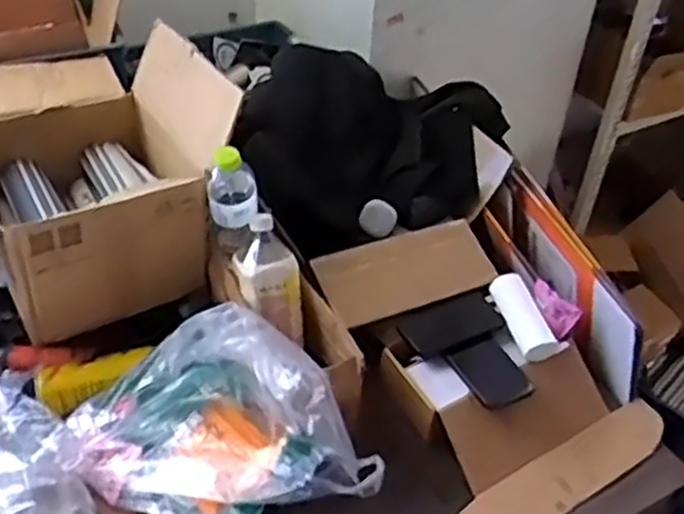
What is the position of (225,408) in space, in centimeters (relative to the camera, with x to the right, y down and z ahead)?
(-14.7, 19.0, 97.0)

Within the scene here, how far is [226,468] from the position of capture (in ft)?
3.03

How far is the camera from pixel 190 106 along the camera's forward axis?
1.05 meters

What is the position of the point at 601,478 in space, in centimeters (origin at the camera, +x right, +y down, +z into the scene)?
(34.4, 29.2, 101.1)

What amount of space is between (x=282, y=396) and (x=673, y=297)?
1.53 meters

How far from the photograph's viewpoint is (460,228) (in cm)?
121.8

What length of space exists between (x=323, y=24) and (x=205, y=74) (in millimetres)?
718

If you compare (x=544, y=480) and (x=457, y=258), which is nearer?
(x=544, y=480)

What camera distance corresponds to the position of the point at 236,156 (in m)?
0.95

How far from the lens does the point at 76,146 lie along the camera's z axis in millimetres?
1190

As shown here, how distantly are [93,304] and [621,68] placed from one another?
5.259ft

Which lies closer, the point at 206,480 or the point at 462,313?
the point at 206,480

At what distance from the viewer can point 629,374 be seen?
107.8cm

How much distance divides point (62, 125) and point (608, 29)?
1.51 m

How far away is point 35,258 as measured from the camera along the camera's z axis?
936 mm

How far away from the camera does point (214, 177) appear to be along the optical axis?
0.98 metres

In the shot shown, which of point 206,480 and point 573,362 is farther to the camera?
point 573,362

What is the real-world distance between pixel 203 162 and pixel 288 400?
0.36 meters

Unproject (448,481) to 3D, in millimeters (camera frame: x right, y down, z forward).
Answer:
(141, 294, 1010)

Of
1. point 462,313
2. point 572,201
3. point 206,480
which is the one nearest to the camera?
point 206,480

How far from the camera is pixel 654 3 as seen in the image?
1853mm

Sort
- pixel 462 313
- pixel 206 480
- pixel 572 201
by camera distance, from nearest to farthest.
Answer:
pixel 206 480, pixel 462 313, pixel 572 201

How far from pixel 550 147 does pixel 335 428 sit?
65.85 inches
